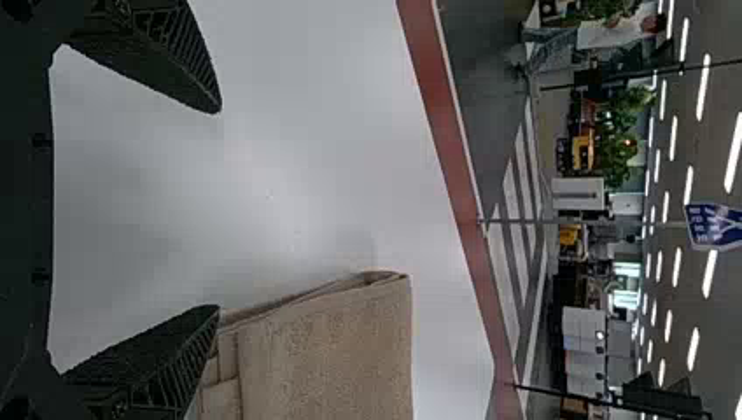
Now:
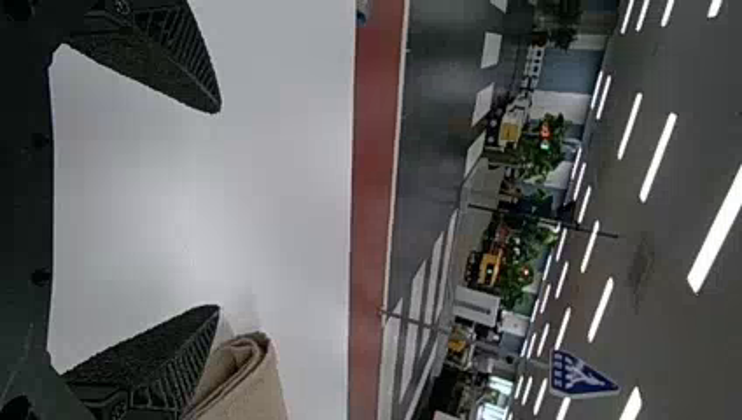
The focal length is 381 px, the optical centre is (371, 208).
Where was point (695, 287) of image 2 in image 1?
out of view
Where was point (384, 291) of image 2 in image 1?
[476, 200]
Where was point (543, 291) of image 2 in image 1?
[652, 158]
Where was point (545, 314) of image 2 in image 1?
[660, 182]
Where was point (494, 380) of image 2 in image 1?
[618, 265]
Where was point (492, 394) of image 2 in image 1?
[619, 280]
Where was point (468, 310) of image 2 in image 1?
[570, 200]
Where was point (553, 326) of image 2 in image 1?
[675, 191]
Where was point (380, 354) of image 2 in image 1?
[491, 264]
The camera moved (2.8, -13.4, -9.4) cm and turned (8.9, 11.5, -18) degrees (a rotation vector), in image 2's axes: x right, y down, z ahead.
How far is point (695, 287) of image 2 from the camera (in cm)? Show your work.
Match in image 1: out of view, so can't triangulate
Depth ≈ 355.6 cm
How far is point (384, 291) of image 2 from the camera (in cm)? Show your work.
Match in image 1: (476, 200)
Lens distortion: small
Corrected for the turn = (476, 200) rotated by (-8.9, -11.5, 18) degrees = (387, 279)
Disparity in y = 279 − 291 = -12 px
Pixels from centre = 279 − 208 = 71 px
Depth = (focal length × move down − pixels from centre × move ahead) / disparity = (381 × (-13.4) − 71 × (-9.4)) / (-12) = (-5105.4 − (-667.4)) / (-12) = -4438 / (-12) = 369.8 cm
